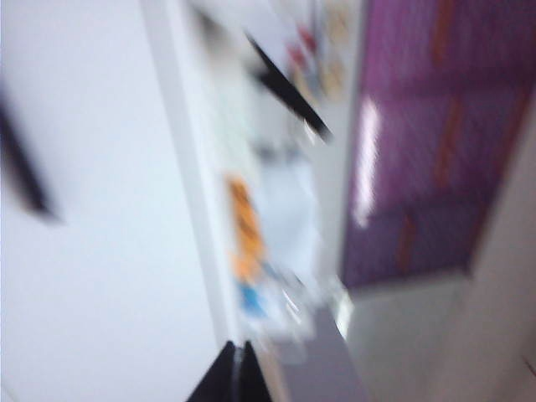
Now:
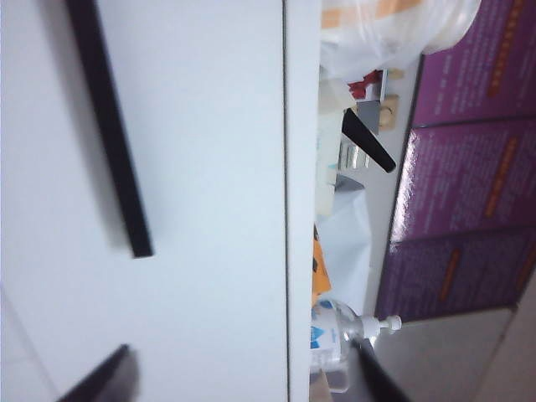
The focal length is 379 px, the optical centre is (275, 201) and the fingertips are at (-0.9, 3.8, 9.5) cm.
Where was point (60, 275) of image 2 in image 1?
out of view
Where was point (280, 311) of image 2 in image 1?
[200, 274]
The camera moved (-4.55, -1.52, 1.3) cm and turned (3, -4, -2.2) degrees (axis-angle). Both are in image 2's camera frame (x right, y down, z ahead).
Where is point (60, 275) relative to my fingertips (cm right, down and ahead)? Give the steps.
Match in image 1: out of view, so can't triangulate
Depth by eye: about 25.4 cm
Right of the camera: about -14.2 cm
Down from the camera: about 4.9 cm
Offset = (right, down, depth) - fingertips = (-14.2, 4.9, 25.4) - (-0.9, 3.8, 9.5) = (-13.3, 1.1, 15.9) cm
Between the fingers? no
